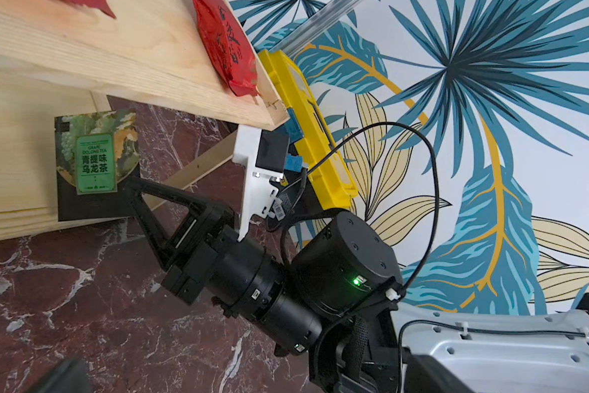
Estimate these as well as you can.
**Question:** what's the in-plane offset to the red tea bag seen at (221, 31) from the tool tip's line
No need to be exact. Tell me briefly.
**Answer:** Just 0.02 meters to the left and 0.07 meters up.

**Question:** Along the direction of approach, how far does the red tea bag seen at (221, 31) lie ahead of the tips? No need to be exact. Tell me briefly.
**Answer:** 0.23 meters ahead.

